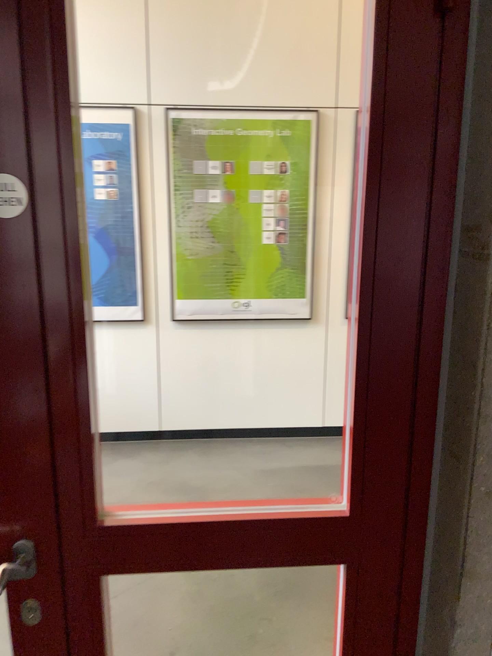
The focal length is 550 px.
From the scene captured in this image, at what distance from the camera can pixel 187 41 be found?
320 centimetres

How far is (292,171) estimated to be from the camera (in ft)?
11.1

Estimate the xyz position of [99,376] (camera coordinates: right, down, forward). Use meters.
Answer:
(-0.95, 0.37, 3.57)

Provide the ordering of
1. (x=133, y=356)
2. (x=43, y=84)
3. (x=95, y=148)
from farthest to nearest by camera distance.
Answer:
(x=133, y=356) > (x=95, y=148) > (x=43, y=84)

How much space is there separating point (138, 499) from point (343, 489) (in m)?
2.17

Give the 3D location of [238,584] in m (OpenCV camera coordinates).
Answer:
(-0.03, 1.11, 2.29)

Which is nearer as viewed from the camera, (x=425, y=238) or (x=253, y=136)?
(x=425, y=238)

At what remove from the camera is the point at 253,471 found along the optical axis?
3.29m

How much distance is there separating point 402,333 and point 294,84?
2845mm

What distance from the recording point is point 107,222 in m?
3.47

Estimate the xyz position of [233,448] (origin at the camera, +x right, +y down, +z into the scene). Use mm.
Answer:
(-78, 845, 3609)

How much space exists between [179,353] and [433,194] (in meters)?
2.73

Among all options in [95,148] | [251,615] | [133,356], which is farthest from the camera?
[133,356]

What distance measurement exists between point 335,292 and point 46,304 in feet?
9.92

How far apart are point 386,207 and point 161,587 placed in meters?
2.03

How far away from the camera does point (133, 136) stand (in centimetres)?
326

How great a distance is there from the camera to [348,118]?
3344mm

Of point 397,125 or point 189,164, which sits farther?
point 189,164

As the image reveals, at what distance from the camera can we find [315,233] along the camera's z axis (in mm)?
3512

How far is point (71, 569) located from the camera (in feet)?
2.89

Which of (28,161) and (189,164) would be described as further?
(189,164)

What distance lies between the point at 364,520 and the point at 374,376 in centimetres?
25

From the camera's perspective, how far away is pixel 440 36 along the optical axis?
75cm
